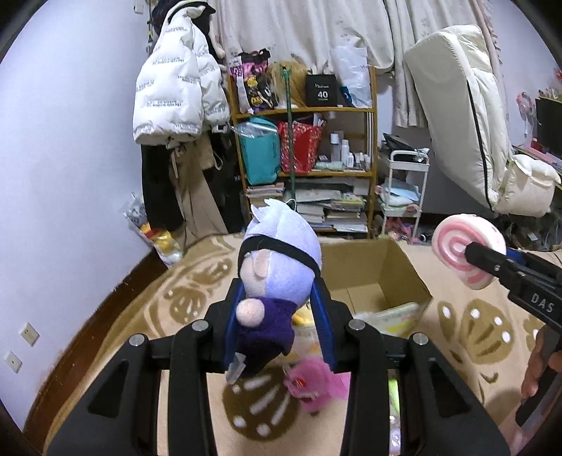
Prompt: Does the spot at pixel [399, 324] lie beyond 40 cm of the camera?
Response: no

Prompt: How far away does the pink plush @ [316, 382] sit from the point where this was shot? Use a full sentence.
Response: The distance from the camera to the pink plush @ [316, 382] comes out to 22 cm.

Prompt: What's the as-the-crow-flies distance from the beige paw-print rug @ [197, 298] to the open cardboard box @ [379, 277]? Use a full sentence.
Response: A string stretched from the beige paw-print rug @ [197, 298] to the open cardboard box @ [379, 277] would measure 37 cm.

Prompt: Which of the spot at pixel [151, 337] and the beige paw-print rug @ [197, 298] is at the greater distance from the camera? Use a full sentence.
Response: Ranking the spot at pixel [151, 337] and the beige paw-print rug @ [197, 298] by depth, the farther comes out as the beige paw-print rug @ [197, 298].

